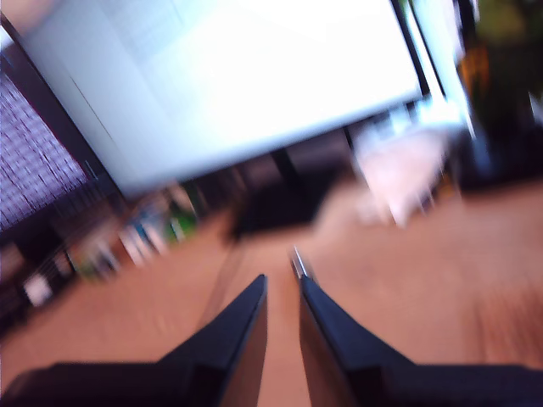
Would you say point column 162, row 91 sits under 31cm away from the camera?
no
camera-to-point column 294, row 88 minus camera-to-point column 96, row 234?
-42.6cm
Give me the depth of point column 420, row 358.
29.6cm
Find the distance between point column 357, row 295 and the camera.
38.4cm
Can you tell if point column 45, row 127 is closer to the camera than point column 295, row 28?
no
